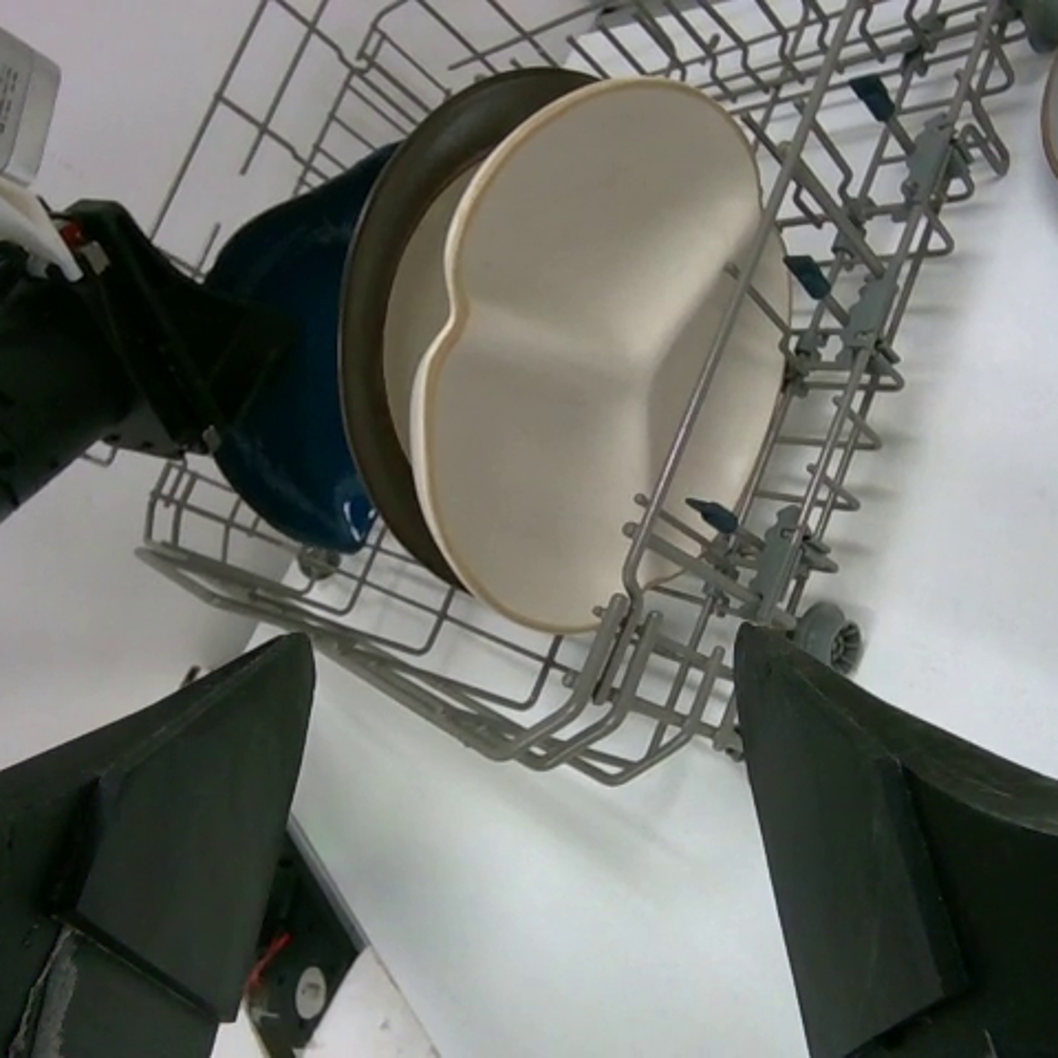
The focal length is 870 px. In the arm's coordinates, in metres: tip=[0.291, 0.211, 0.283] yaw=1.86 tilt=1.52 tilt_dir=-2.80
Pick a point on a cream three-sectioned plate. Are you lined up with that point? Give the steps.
Cream three-sectioned plate: at (594, 331)
Spot straight below the gripper: (1027, 902)
Error right in the image ≈ -0.040 m
Error up in the image ≈ 0.176 m
Image right, in the arm's axes = (cos(yaw), sin(yaw)) = (cos(1.86), sin(1.86)) = (-0.285, 0.958)
Image up, in the arm's axes = (-sin(yaw), cos(yaw)) = (-0.958, -0.285)
Move = error right * image right + error up * image up = -0.040 * (-0.285, 0.958) + 0.176 * (-0.958, -0.285) = (-0.157, -0.088) m
Target = tip + move = (0.291, 0.211) + (-0.157, -0.088) = (0.134, 0.123) m
Distance to move = sqrt((-0.157)^2 + (-0.088)^2) = 0.180 m
Lined up (within 0.02 m)? 0.180 >= 0.02, so no
